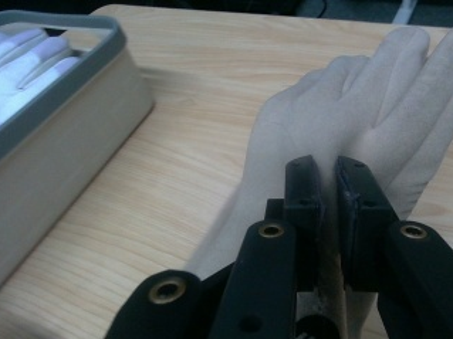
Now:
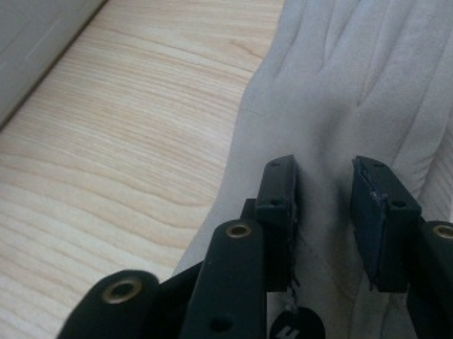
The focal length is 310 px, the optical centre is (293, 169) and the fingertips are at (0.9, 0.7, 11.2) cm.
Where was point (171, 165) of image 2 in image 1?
[181, 235]
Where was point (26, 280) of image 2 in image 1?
[86, 307]
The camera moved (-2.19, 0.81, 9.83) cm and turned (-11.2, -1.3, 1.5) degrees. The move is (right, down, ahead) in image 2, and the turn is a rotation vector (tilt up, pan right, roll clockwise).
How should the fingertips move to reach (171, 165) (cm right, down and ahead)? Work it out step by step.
Match in image 1: (181, 235)
Lens distortion: small
Corrected for the turn = (181, 235) rotated by (11.2, 1.3, -1.5) degrees = (192, 176)
Disparity in x = 192 - 171 = 21 px
Pixels from centre = 192 - 293 = -101 px
Depth = (focal length * move right - pixels from centre * move ahead) / disparity = (310 * (-2.19) - (-101) * 9.83) / 21 = (-678.9 - (-992.83)) / 21 = 313.93 / 21 = 14.9 cm
Right of the camera = (x - centre x) * depth / focal length = (171 - 293) * 14.9 / 310 = -5.9 cm
Down from the camera = (y - centre y) * depth / focal length = (165 - 169) * 14.9 / 310 = -0.2 cm
Offset = (right, down, depth) - fingertips = (-5.9, -0.2, 14.9) - (0.9, 0.7, 11.2) = (-6.8, -0.9, 3.7) cm
Between the fingers? no
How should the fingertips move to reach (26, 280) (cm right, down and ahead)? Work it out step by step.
Match in image 1: (86, 307)
Lens distortion: small
Corrected for the turn = (86, 307) rotated by (11.2, 1.3, -1.5) degrees = (111, 243)
Disparity in x = 111 - 26 = 85 px
Pixels from centre = 111 - 293 = -182 px
Depth = (focal length * move right - pixels from centre * move ahead) / disparity = (310 * (-2.19) - (-182) * 9.83) / 85 = (-678.9 - (-1789.06)) / 85 = 1110.16 / 85 = 13.1 cm
Right of the camera = (x - centre x) * depth / focal length = (26 - 293) * 13.1 / 310 = -11.3 cm
Down from the camera = (y - centre y) * depth / focal length = (280 - 169) * 13.1 / 310 = 4.7 cm
Offset = (right, down, depth) - fingertips = (-11.3, 4.7, 13.1) - (0.9, 0.7, 11.2) = (-12.2, 4.0, 1.9) cm
Between the fingers? no
